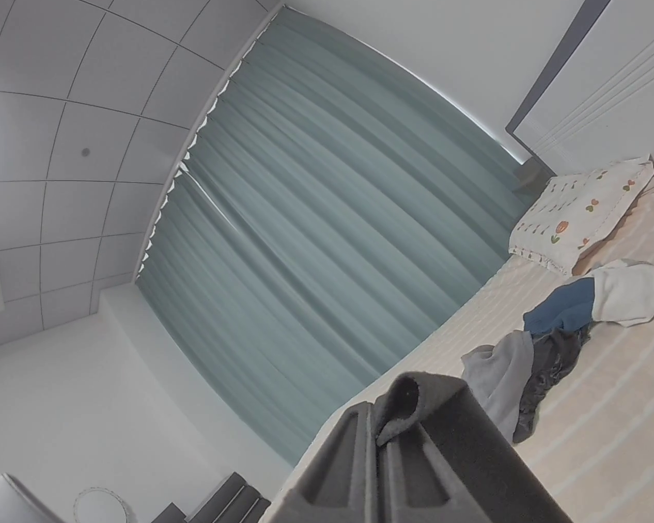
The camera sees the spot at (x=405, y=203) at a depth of 161.1 cm.
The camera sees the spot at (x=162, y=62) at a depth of 152.2 cm.
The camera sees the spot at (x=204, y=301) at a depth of 248.8 cm.
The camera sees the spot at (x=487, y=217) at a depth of 141.7 cm.
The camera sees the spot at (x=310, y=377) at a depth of 211.8 cm.
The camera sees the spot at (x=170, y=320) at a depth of 278.8 cm.
